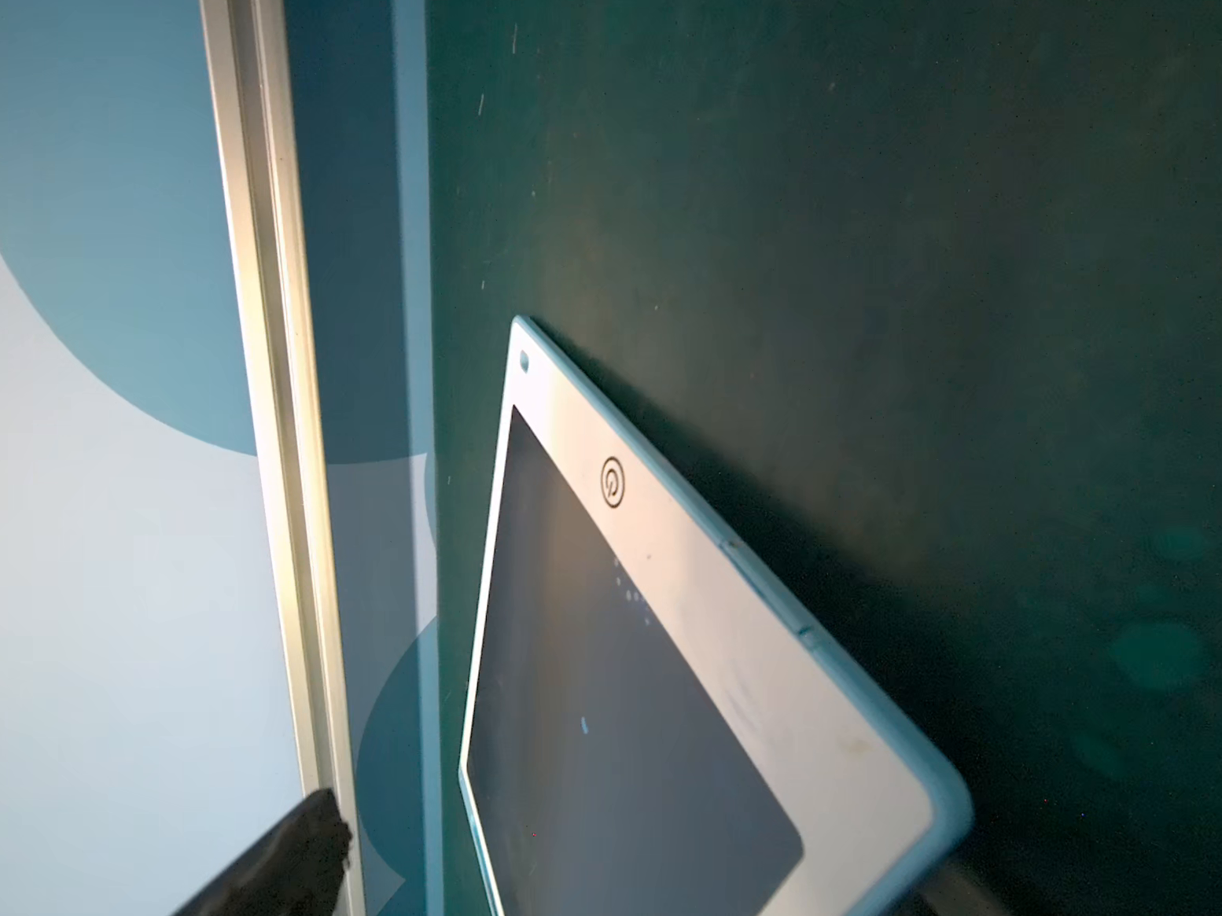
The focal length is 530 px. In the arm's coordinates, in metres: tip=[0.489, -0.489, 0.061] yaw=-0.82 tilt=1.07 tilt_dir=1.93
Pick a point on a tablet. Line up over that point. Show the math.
Tablet: pixel (698, 773)
Spot straight below the gripper: (717, 744)
Offset right in the picture ≈ -0.006 m
Offset up in the picture ≈ -0.009 m
Picture right, in the arm's axes = (cos(yaw), sin(yaw)) = (cos(-0.82), sin(-0.82)) = (0.682, -0.731)
Picture up, in the arm's axes = (-sin(yaw), cos(yaw)) = (0.731, 0.682)
Move = offset right × picture right + offset up × picture up = -0.006 × (0.682, -0.731) + (-0.009) × (0.731, 0.682) = (-0.011, -0.002) m
New position = tip + move = (0.489, -0.489) + (-0.011, -0.002) = (0.478, -0.491) m
Distance to move = √((-0.011)² + (-0.002)²) = 0.011 m
Already lined up (within 0.02 m)? 0.011 < 0.02, so yes
